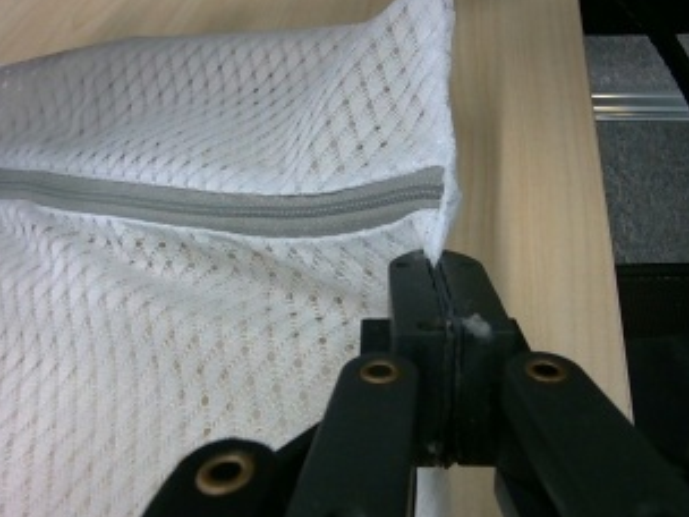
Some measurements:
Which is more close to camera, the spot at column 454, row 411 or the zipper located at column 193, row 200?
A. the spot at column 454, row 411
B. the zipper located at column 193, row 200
A.
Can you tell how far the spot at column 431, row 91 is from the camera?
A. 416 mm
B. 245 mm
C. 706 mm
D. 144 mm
D.
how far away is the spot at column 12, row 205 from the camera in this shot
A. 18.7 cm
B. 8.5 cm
A.
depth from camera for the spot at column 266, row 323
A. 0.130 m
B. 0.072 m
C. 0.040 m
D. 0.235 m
A.
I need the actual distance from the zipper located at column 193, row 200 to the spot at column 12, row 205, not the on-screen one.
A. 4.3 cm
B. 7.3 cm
B.
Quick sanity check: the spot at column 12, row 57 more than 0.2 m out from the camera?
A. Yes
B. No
A.
